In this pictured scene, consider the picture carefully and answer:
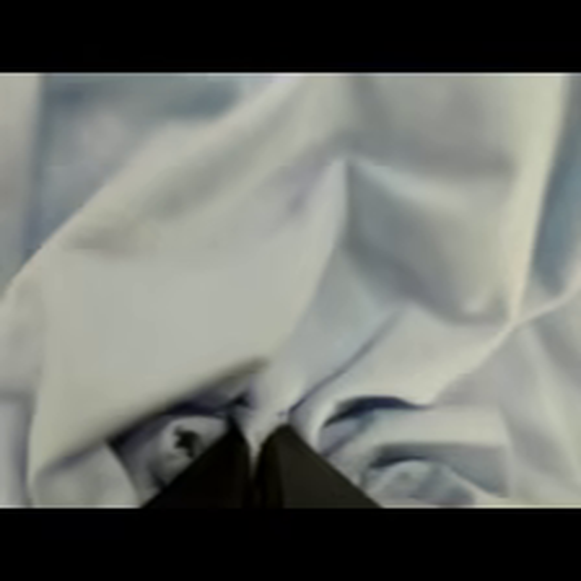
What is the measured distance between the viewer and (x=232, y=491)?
142 mm
